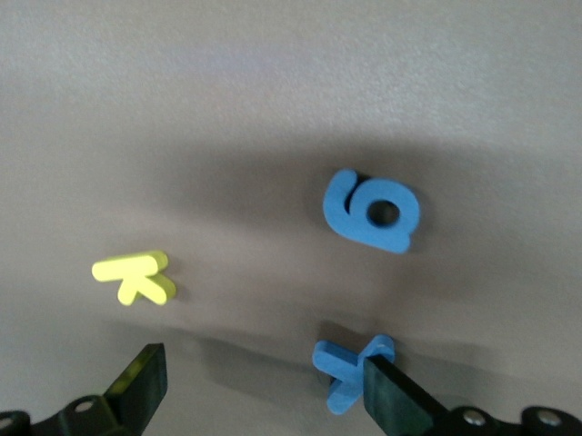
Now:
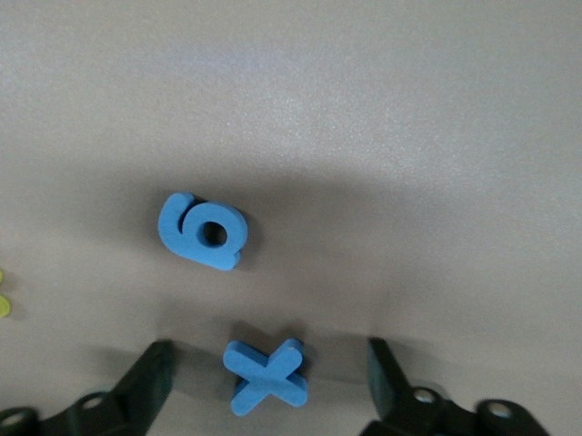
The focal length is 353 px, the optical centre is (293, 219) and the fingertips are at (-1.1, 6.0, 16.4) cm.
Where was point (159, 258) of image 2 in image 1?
[319, 241]
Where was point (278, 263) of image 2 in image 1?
[454, 245]
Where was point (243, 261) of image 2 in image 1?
[415, 243]
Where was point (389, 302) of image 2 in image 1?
out of view
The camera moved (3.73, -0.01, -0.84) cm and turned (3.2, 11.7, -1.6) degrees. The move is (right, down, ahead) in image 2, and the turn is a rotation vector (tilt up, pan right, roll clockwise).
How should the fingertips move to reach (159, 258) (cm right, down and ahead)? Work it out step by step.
Match in image 1: (319, 241)
Lens distortion: small
Corrected for the turn = (319, 241) rotated by (-3.2, -11.7, 1.6) degrees = (246, 261)
Shift in x = 246 - 159 = 87 px
Pixels from centre = 246 - 293 = -47 px
Depth = (focal length * move right - pixels from centre * move ahead) / shift = (353 * 3.73 - (-47) * (-0.84)) / 87 = (1316.69 - 39.48) / 87 = 1277.21 / 87 = 14.7 cm
Right of the camera = (x - centre x) * depth / focal length = (159 - 293) * 14.7 / 353 = -5.6 cm
Down from the camera = (y - centre y) * depth / focal length = (258 - 219) * 14.7 / 353 = 1.6 cm
From the fingertips = (right, down, depth) - fingertips = (-5.6, 1.6, 14.7) - (-1.1, 6.0, 16.4) = (-4.5, -4.4, -1.7) cm
Between the fingers? no
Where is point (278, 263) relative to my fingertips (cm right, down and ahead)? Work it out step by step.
Match in image 1: (454, 245)
Lens distortion: small
Corrected for the turn = (454, 245) rotated by (-3.2, -11.7, 1.6) degrees = (373, 266)
Shift in x = 373 - 278 = 95 px
Pixels from centre = 373 - 293 = 80 px
Depth = (focal length * move right - pixels from centre * move ahead) / shift = (353 * 3.73 - 80 * (-0.84)) / 95 = (1316.69 - (-67.2)) / 95 = 1383.89 / 95 = 14.6 cm
Right of the camera = (x - centre x) * depth / focal length = (278 - 293) * 14.6 / 353 = -0.6 cm
Down from the camera = (y - centre y) * depth / focal length = (263 - 219) * 14.6 / 353 = 1.8 cm
From the fingertips = (right, down, depth) - fingertips = (-0.6, 1.8, 14.6) - (-1.1, 6.0, 16.4) = (0.5, -4.2, -1.8) cm
Between the fingers? no
